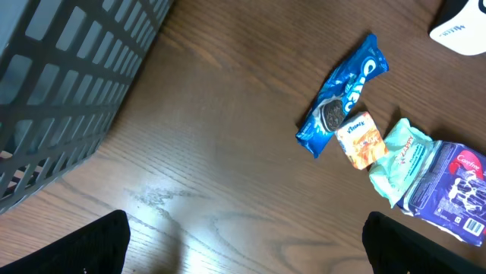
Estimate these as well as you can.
> Aligning with the packet at <365, 65>. Lateral correction? Vertical correction, in millimeters? Roughly is fine.
Right 168 millimeters / up 12 millimeters
> How far must the jaws travel forward to reach the level of the barcode, in millimeters? Roughly is fine.
196 millimeters
> How far is the purple pack laterally from where the fingertips are, in millimeters? Roughly is fine.
Right 286 millimeters
